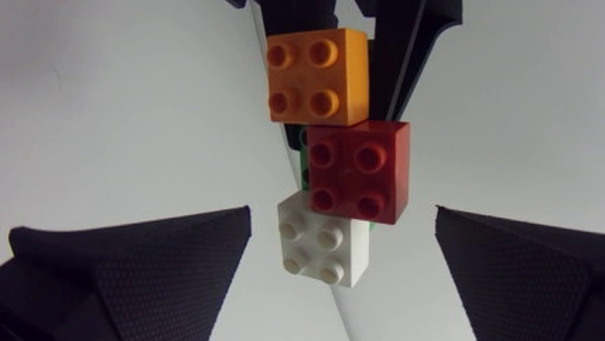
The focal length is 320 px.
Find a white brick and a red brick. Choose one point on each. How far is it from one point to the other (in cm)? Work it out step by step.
White brick: pixel (325, 238), depth ≈ 11.3 cm
Red brick: pixel (358, 170), depth ≈ 10.4 cm
Offset across the image ≈ 2.9 cm
Depth offset = 11.3 − 10.4 = 0.9 cm
Distance = √(offset across the image² + depth offset²) = √(2.9² + 0.9²) = 3.0 cm
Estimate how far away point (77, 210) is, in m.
0.170
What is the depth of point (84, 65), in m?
0.212
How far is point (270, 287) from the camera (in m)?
0.419
